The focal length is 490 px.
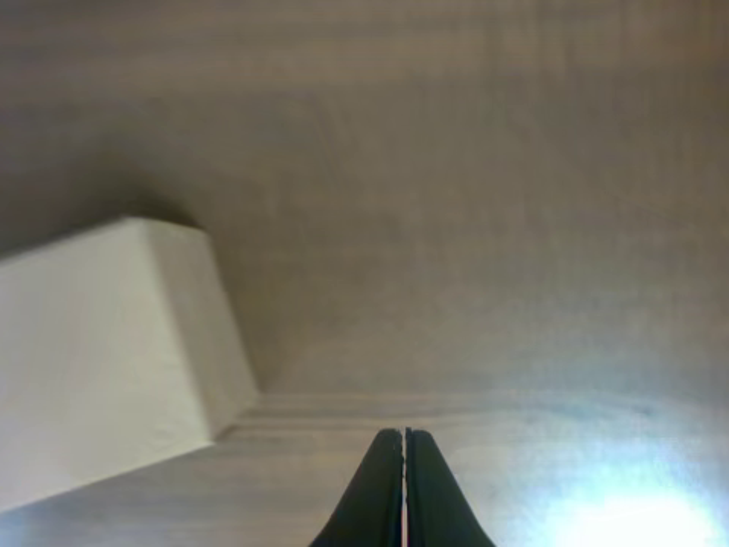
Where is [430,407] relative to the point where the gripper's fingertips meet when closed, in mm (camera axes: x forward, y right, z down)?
(286, 44, 70)

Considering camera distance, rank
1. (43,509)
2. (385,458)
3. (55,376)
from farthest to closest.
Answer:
(43,509)
(55,376)
(385,458)

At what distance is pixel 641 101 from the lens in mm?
372

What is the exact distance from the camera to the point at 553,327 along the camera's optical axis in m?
0.37

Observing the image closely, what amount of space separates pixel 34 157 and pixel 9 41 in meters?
0.10

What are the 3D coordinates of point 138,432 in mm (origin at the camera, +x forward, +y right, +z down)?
(267, -117, 83)

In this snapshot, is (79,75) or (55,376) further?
(79,75)

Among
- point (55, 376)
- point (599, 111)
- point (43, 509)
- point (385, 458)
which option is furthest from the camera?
point (43, 509)

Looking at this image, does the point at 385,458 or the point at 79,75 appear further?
the point at 79,75

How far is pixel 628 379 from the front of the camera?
36.9 cm

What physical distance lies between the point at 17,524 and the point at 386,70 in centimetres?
45.8

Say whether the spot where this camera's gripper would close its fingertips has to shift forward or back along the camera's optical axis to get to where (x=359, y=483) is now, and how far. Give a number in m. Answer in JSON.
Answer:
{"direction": "back", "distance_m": 0.023}

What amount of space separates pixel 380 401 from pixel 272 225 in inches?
6.35

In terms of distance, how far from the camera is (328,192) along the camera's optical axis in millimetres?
391

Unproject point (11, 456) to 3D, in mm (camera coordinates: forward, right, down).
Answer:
(276, -187, 97)

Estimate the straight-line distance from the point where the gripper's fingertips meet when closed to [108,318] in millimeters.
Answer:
243

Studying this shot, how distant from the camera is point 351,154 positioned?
1.280 feet

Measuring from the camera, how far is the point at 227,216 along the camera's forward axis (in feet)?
1.30

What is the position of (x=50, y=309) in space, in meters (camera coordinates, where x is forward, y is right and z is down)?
(0.297, -0.179, 0.021)

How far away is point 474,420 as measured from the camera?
0.38m

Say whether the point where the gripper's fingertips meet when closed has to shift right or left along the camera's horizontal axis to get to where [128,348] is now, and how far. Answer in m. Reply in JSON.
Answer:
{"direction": "left", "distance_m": 0.136}

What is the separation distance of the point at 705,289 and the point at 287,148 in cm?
34.8

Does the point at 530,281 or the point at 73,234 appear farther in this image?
the point at 73,234

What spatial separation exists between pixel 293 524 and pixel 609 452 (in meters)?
0.25

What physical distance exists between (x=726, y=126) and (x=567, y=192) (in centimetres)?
13.9

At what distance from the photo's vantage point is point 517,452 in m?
0.37

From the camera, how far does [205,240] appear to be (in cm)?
39.6
